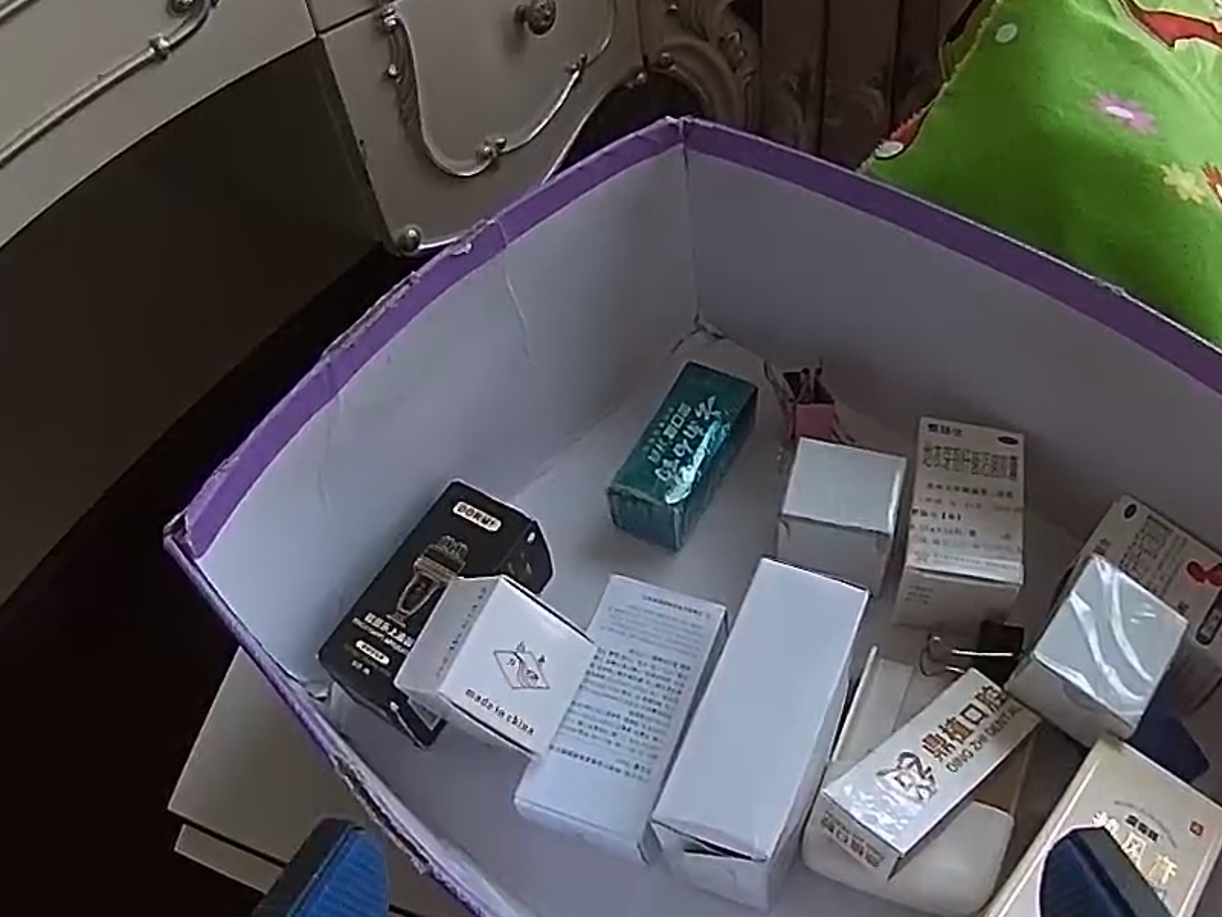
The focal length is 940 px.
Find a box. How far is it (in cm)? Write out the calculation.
Pixel: (739, 788)
Opposite edges: (697, 706), (827, 755)
Apparent size = sqrt((827 - 697)^2 + (755 - 706)^2) = 139 px
True size: about 3.8 cm
Depth = focal length * true size / apparent size = 940 * 3.8 / 139 = 25.7 cm
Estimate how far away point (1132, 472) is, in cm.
31.0
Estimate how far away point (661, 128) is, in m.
0.32
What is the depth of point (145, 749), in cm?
87.3
